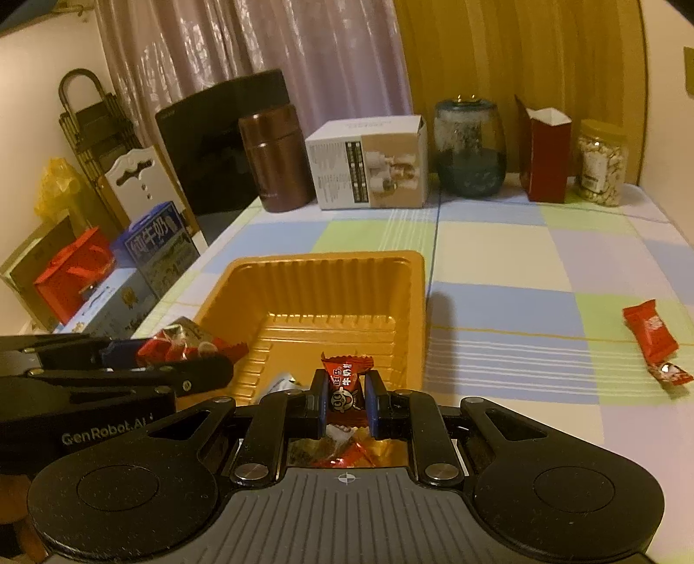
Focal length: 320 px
camera-to-surface at column 327, row 143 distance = 18 inches.
the red bag at column 66, row 282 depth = 31 inches.
depth reading for the small red candy at column 344, row 383 = 5 inches.
closer: the surface at column 554, row 436 or the surface at column 342, row 161 = The surface at column 554, row 436.
